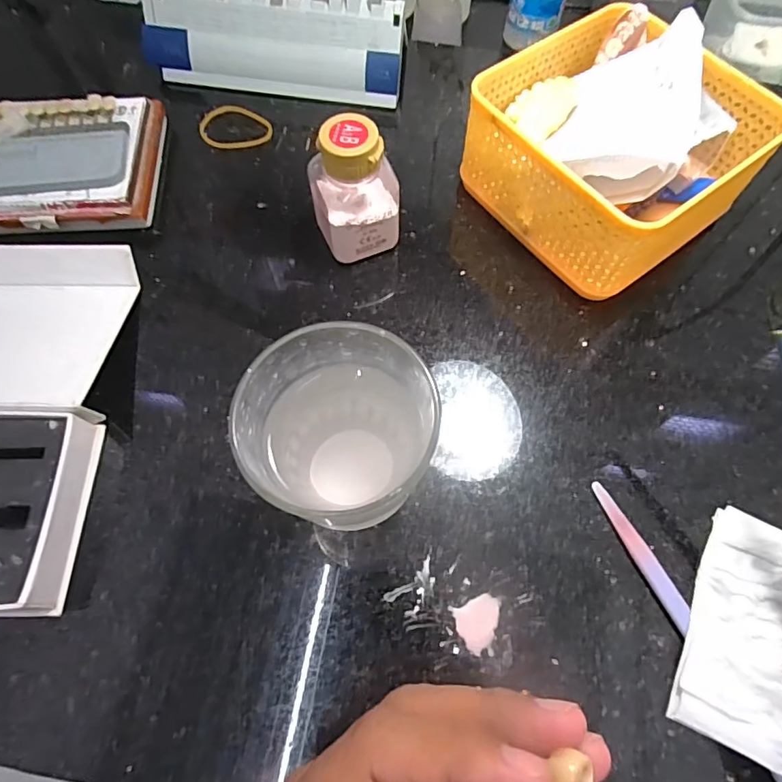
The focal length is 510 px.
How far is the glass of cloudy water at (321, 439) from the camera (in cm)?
20.8
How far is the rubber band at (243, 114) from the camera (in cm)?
33.9
